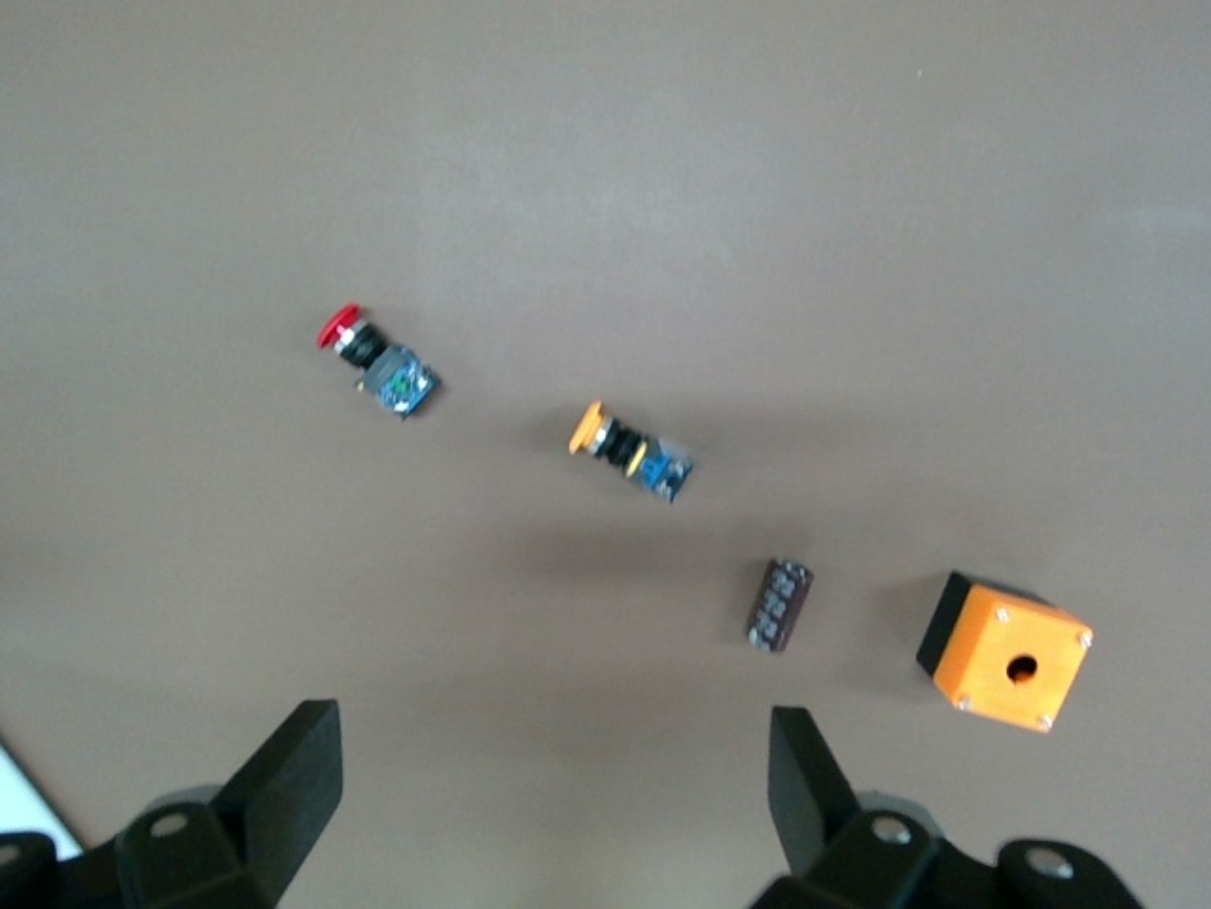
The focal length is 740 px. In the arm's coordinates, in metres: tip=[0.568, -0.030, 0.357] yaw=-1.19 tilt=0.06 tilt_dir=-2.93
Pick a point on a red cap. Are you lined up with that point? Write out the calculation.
Red cap: pixel (351, 313)
Where the gripper would land: (594, 455)
Offset right in the picture ≈ -0.157 m
Offset up in the picture ≈ 0.101 m
Picture right, in the arm's axes = (cos(yaw), sin(yaw)) = (cos(-1.19), sin(-1.19)) = (0.372, -0.928)
Picture up, in the arm's axes = (-sin(yaw), cos(yaw)) = (0.928, 0.372)
Move = offset right * picture right + offset up * picture up = -0.157 * (0.372, -0.928) + 0.101 * (0.928, 0.372) = (0.035, 0.183) m
Target = tip + move = (0.568, -0.030) + (0.035, 0.183) = (0.603, 0.153) m
Length of the move = sqrt(0.035^2 + 0.183^2) = 0.186 m
Lined up (within 0.02 m)? 0.186 >= 0.02, so no
